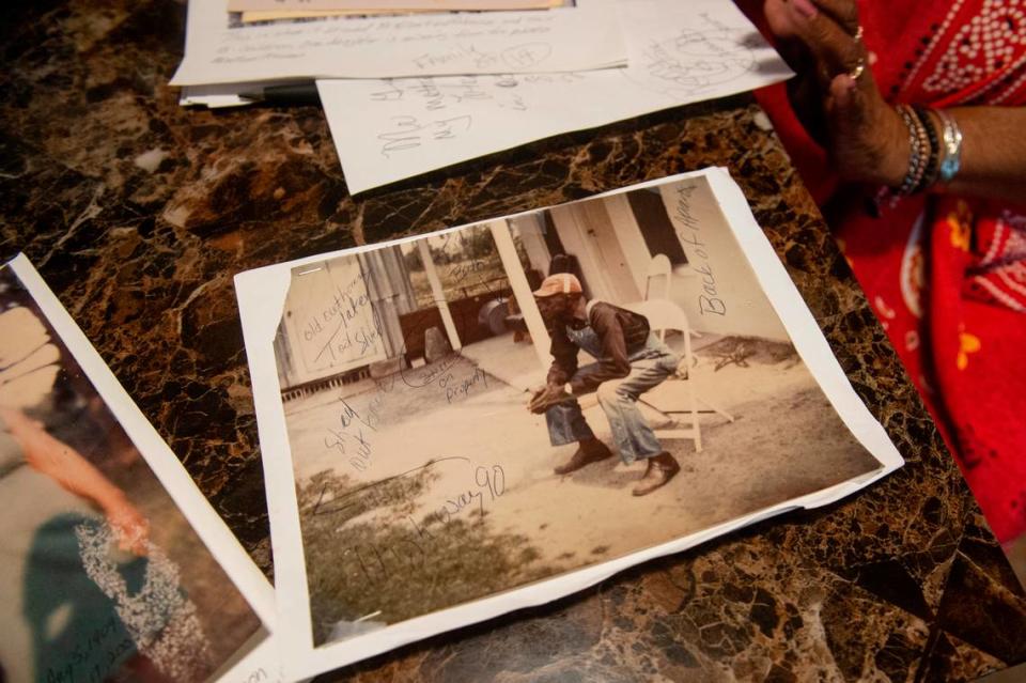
Q: The printed photograph at pixel <539, 403> — how long is it in cm? Return JSON.
A: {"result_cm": 23.5}
Q: In this picture, how far from the camera is the black beaded bracelet at pixel <913, 151> in cm? Return JSON.
A: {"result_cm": 47.5}
Q: What's the depth to the printed photograph at pixel <539, 403> in cm? Return JSON.
A: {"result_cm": 35.9}
